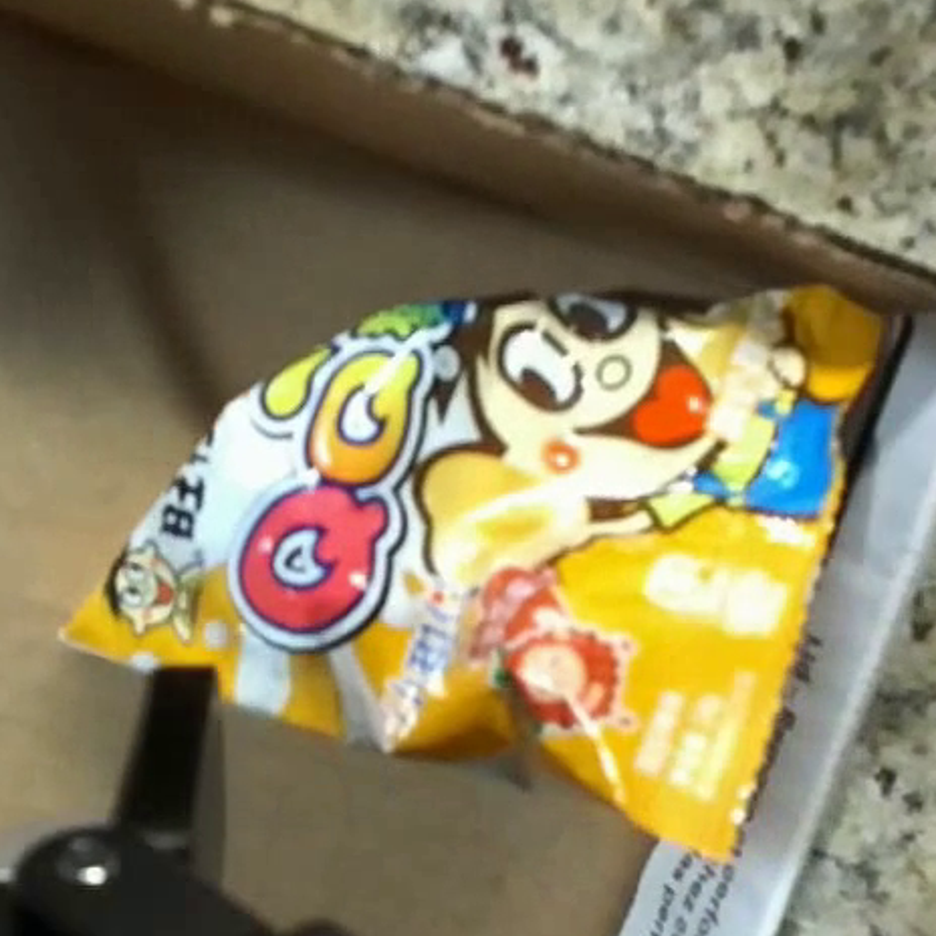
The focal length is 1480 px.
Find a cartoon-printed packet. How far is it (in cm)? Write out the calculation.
Position in the image: (477, 541)
Opposite edges: (397, 752), (542, 296)
Apparent size = √((542 − 397)² + (752 − 296)²) = 478 px
Actual size ≈ 6.1 cm
Distance = focal length × actual size / apparent size = 1480 × 6.1 / 478 = 18.9 cm
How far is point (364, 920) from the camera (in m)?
0.24
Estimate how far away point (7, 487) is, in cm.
22.1
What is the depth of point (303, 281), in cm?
22.1
